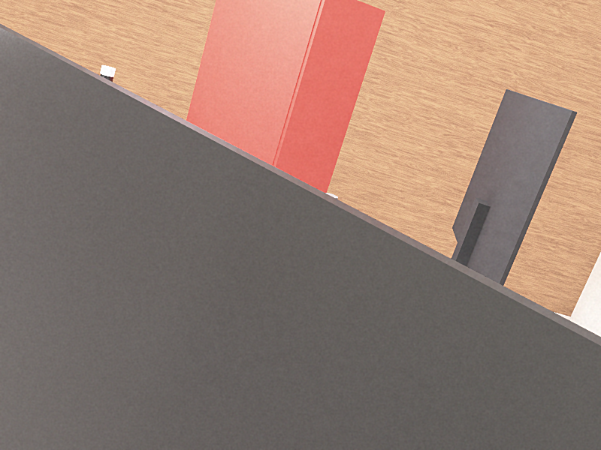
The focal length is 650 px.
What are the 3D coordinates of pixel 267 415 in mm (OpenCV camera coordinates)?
(-35, 197, 673)

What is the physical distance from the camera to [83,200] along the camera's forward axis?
0.894 metres

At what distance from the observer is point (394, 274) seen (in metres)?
0.566

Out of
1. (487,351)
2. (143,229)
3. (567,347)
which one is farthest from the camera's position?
(143,229)

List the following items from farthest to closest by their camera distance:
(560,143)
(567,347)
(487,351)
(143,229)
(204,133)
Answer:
1. (560,143)
2. (143,229)
3. (204,133)
4. (487,351)
5. (567,347)

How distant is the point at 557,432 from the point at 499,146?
3.501 feet

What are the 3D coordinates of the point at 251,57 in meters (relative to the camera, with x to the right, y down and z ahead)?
(-0.114, -0.391, 1.514)

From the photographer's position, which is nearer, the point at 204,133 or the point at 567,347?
the point at 567,347

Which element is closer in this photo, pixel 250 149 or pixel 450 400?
pixel 450 400

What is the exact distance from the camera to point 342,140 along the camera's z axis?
5.186 ft

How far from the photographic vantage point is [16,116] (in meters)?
1.017

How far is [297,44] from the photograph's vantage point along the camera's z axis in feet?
4.629

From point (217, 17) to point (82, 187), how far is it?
0.846 meters

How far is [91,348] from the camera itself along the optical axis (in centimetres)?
89.1

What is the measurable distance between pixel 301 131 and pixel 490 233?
479mm

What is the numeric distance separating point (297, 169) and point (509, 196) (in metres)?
0.501

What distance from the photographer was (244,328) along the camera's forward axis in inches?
27.22

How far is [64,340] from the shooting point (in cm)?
93.9

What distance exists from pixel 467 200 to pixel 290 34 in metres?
0.596

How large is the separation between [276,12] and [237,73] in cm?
17.7

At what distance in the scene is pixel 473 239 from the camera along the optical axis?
53.89 inches

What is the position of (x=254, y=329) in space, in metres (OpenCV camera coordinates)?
(-0.048, 0.110, 0.682)
